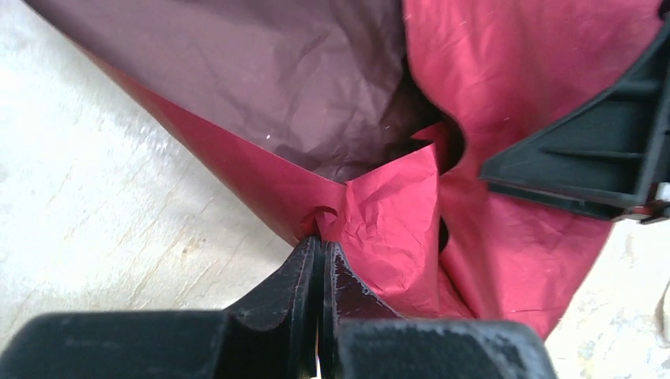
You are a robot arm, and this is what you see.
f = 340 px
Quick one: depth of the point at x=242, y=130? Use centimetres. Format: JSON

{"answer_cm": 21.0}

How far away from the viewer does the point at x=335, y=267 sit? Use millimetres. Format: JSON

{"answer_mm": 105}

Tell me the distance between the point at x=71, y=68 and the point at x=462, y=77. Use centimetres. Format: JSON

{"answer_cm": 24.3}

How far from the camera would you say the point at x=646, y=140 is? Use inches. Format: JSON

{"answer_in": 7.0}

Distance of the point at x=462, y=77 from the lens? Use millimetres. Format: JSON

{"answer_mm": 245}

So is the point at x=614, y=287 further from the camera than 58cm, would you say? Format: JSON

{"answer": false}

